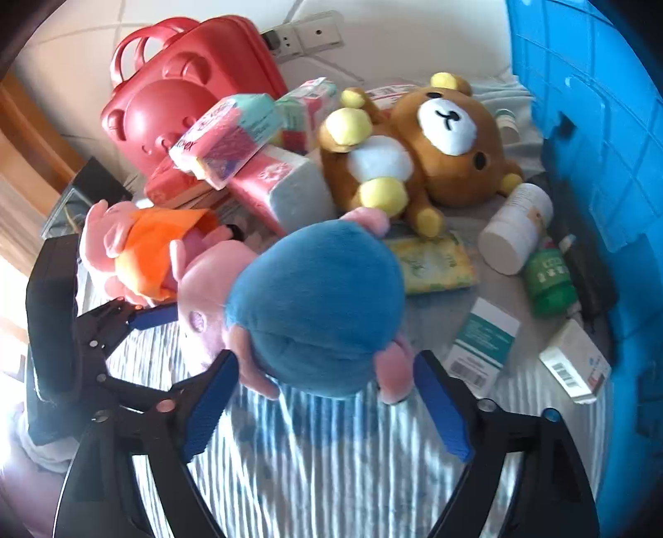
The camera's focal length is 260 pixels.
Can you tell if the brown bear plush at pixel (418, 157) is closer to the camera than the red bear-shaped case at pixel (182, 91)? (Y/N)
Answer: Y
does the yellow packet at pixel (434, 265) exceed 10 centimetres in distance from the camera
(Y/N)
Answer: Y
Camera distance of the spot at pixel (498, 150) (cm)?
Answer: roughly 15.3 centimetres
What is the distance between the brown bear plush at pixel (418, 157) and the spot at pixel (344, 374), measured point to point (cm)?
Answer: roughly 16.2 centimetres
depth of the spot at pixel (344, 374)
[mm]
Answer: roughly 133 millimetres
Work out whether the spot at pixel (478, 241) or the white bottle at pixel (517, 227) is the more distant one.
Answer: the spot at pixel (478, 241)
